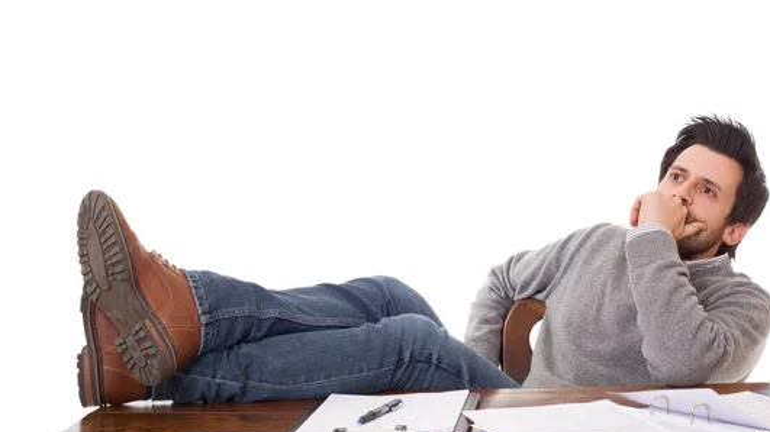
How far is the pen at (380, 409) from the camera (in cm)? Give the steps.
Edges: (357, 422), (402, 400)
True size parallel to the image plane ≈ 7.8 cm
Size in pixels = √((402 - 357)² + (422 - 400)²) = 50 px
Focal length ≈ 900 px
Depth = focal length × true size / size in pixels = 900 × 7.8 / 50 = 140.4 cm
